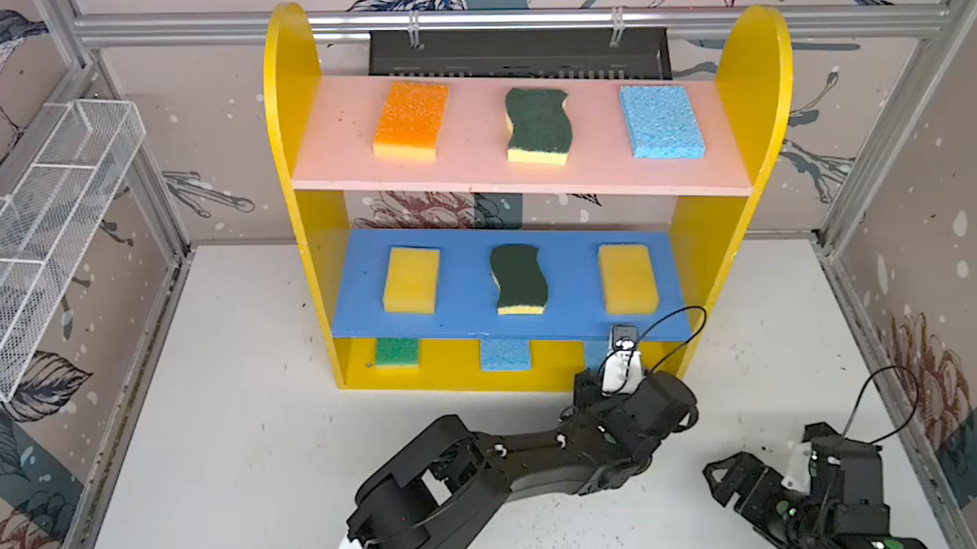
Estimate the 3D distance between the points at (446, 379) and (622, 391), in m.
0.28
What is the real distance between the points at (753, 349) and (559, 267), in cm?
35.7
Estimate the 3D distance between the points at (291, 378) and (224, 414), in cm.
10.8
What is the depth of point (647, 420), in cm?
76.6
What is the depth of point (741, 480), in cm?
78.7
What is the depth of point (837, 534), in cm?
65.5
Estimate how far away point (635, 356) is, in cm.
86.2
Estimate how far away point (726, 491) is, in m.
0.79
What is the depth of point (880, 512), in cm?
65.3
